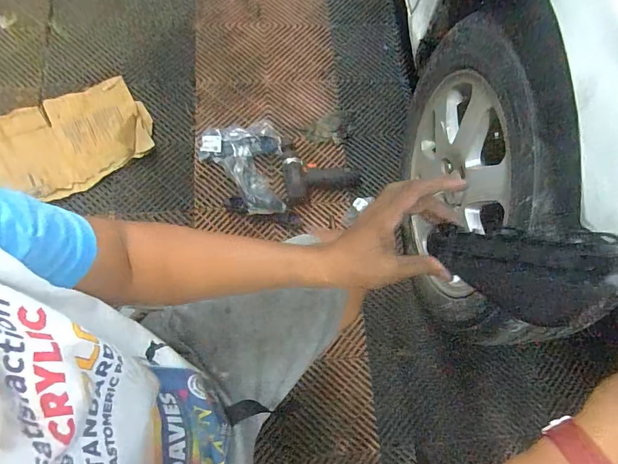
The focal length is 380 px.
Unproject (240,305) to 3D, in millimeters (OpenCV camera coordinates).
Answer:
(-97, 106, 545)

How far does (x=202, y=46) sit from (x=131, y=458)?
3.857ft

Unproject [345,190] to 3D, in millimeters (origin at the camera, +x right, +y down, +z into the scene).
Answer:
(100, -104, 1019)

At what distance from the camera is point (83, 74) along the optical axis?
1124 mm

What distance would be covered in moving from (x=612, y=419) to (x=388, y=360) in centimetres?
65.8

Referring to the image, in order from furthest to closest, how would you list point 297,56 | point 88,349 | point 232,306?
point 297,56, point 232,306, point 88,349

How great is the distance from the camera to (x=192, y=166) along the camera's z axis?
1.041 meters

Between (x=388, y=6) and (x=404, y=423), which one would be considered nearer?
(x=404, y=423)

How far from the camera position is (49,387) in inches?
9.81

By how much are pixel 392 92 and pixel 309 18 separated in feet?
1.151

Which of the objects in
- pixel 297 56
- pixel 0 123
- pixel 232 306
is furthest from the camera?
pixel 297 56

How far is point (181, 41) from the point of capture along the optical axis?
1223mm

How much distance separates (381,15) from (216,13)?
0.510 metres

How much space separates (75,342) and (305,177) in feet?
2.351

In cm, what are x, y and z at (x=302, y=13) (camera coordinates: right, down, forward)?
(-1.5, -66.3, 124.4)

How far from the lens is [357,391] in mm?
834

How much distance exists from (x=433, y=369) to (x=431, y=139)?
51.9cm

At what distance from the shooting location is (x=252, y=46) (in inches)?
47.83

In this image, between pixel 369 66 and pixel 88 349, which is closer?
pixel 88 349

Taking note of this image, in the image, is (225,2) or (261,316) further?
(225,2)

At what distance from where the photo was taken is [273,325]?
554mm

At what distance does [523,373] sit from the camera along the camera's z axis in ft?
2.639

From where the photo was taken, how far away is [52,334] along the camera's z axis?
0.269 metres
